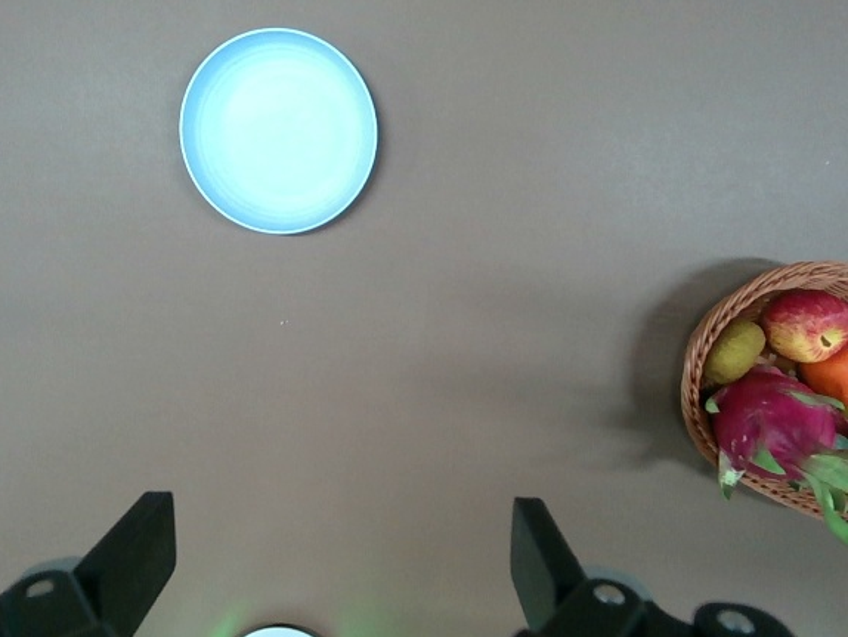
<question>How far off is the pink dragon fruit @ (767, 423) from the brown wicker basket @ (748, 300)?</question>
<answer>Measured in 3D, the distance from the brown wicker basket @ (748, 300) to the pink dragon fruit @ (767, 423) is 0.119 m.</answer>
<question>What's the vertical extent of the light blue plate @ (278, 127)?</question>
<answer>The light blue plate @ (278, 127) rises 0.018 m from the table.</answer>
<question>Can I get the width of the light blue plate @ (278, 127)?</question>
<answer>To fit around the light blue plate @ (278, 127), the fingers should spread 0.194 m.</answer>
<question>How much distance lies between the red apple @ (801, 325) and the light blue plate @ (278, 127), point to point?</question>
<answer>Going straight from the red apple @ (801, 325) to the light blue plate @ (278, 127) covers 0.555 m.</answer>
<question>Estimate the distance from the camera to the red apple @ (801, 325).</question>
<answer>The camera's distance to the red apple @ (801, 325) comes out to 0.557 m.</answer>
